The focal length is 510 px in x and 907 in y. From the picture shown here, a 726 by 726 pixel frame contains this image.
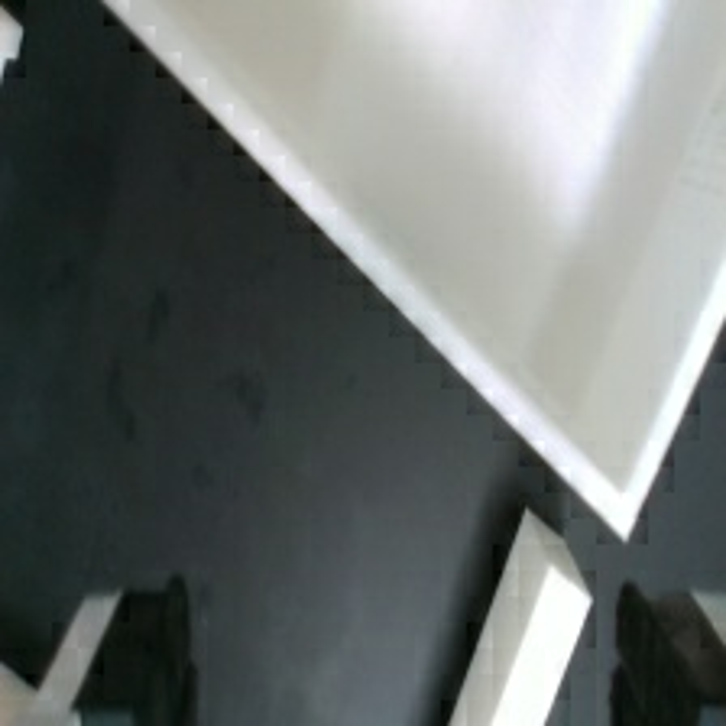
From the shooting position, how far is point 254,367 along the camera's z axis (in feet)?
0.73

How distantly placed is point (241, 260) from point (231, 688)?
11.7 centimetres

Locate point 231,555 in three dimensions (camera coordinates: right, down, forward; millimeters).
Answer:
(-63, 51, 235)

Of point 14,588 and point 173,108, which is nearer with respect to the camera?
point 173,108

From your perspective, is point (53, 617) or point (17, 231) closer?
point (17, 231)

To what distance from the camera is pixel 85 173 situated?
0.21m

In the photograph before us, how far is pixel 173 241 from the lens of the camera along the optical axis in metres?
0.21

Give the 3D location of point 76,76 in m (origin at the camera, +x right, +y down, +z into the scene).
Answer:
(-0.116, -0.063, 0.204)

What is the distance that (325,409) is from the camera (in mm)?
226

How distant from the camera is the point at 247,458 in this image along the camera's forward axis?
22.9 centimetres

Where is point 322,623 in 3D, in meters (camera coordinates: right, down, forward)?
(-0.022, 0.071, 0.242)

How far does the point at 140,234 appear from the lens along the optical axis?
21.3 cm

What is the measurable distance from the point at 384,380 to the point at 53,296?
14.1 centimetres

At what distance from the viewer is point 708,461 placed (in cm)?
23.5

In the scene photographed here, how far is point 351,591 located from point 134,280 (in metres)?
0.12

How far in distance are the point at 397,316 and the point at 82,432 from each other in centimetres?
14.1

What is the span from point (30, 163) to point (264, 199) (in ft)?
0.31

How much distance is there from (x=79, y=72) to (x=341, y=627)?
174 mm

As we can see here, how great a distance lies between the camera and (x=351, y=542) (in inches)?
9.30

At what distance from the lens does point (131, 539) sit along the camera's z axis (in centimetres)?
23.3
